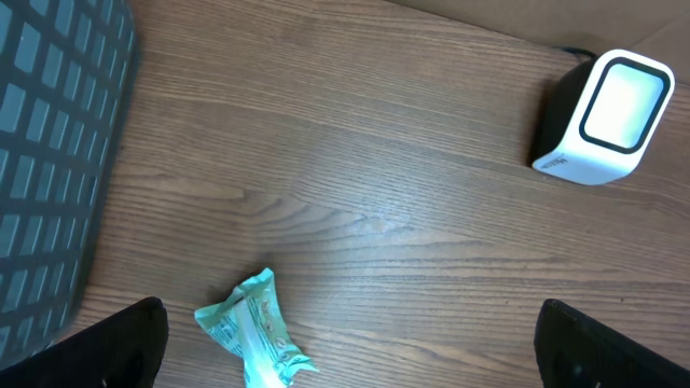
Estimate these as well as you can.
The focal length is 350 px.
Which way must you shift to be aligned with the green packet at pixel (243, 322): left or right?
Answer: Left
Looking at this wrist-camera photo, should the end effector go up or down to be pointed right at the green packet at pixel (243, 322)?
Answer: Down
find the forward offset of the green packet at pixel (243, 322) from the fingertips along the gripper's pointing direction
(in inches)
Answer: 6.3 in
